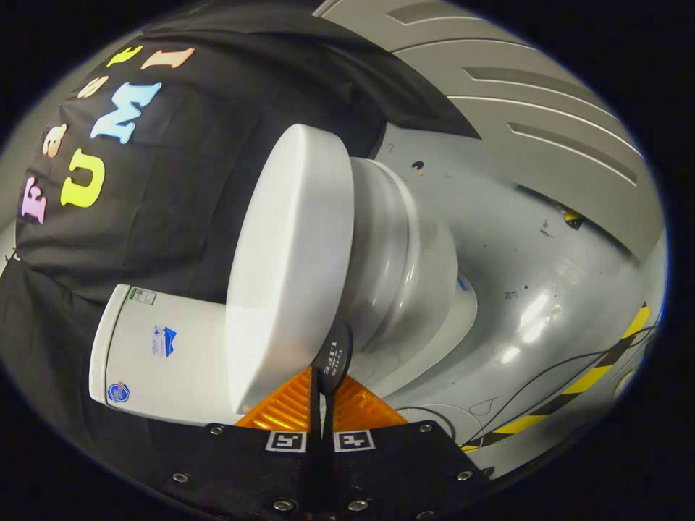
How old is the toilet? Can't tell from the photo.
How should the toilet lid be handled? Gently, by its edge, without slamming it.
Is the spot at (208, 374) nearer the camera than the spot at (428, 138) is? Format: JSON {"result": true}
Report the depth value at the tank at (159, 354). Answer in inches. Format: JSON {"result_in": 13.0}
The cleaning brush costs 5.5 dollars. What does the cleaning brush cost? 5.5 dollars
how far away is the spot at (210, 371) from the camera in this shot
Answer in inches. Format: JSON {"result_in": 14.5}
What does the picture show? A fisheye view of a white toilet on a shiny grey floor, with a gripper with orange fingers in front and a black cloth with colourful letters behind.
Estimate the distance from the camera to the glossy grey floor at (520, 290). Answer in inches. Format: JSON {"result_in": 15.8}
